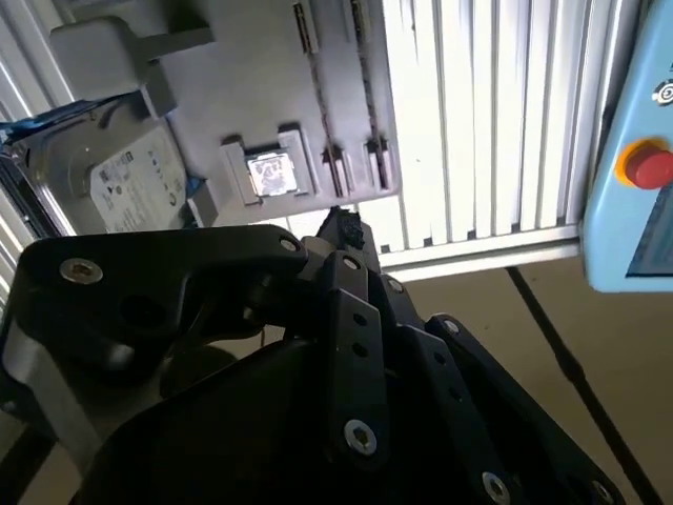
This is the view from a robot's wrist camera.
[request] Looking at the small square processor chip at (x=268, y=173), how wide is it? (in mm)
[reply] Just about 35 mm.
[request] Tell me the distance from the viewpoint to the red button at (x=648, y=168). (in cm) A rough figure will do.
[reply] The depth is 29 cm.
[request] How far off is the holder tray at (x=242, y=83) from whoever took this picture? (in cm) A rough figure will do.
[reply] I'd estimate 31 cm.
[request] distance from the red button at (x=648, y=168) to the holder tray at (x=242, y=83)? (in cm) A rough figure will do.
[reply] Around 30 cm, point to point.
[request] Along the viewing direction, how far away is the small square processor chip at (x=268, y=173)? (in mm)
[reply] Its depth is about 331 mm.
